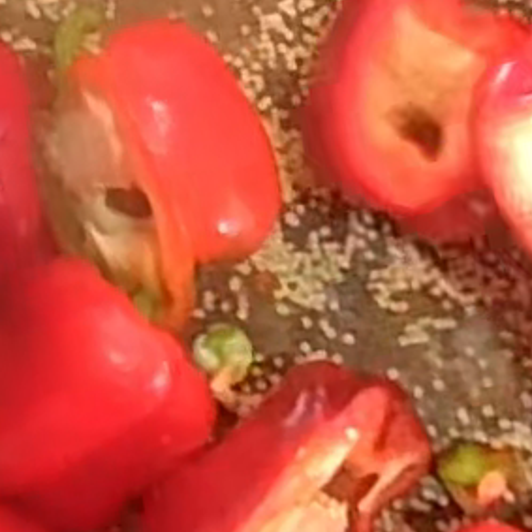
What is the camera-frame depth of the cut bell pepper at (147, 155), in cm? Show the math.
Opposite edges: (63, 67), (251, 255)
Actual span across the line of sight: about 10.7 cm
Span in pixels = sqrt((251 - 63)^2 + (255 - 67)^2) = 266 px
Focal length: about 1220 px
Distance from the camera = focal length * actual span / span in pixels = 1220 * 10.7 / 266 = 49.1 cm
